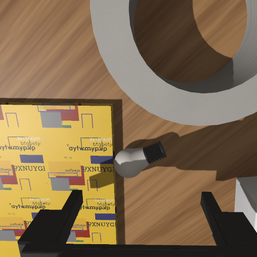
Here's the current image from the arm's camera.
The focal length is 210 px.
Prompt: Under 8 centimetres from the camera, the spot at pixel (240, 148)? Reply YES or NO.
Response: NO

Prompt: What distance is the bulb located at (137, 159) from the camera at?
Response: Roughly 15.0 centimetres

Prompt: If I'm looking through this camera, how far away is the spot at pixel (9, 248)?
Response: Roughly 20.0 centimetres

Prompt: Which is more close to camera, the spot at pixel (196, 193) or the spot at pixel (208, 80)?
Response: The spot at pixel (208, 80)

